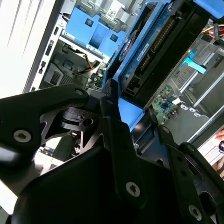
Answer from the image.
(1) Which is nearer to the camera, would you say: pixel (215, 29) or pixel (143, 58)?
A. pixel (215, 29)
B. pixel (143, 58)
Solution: B
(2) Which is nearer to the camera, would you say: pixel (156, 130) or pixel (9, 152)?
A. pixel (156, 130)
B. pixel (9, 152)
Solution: B
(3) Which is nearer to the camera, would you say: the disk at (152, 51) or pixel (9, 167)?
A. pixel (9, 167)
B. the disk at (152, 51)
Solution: A
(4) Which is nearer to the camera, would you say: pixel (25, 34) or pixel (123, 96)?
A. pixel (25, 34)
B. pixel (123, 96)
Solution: B
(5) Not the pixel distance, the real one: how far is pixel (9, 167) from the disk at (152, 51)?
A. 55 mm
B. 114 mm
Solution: B
